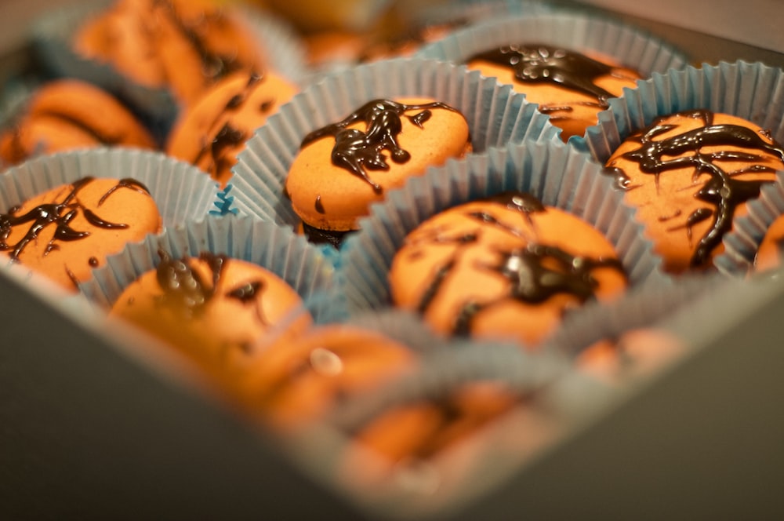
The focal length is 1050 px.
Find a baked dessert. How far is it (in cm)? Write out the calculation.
Pixel: (502, 269)
Endpoints: (389, 274), (619, 262)
Apparent size = √((619 − 389)² + (274 − 262)²) = 230 px
Real size ≈ 4.4 cm
Depth = focal length × real size ÷ apparent size = 1050 × 4.4 ÷ 230 = 20.1 cm
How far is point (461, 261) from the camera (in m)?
0.200
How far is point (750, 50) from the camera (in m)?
0.253
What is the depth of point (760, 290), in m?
0.161
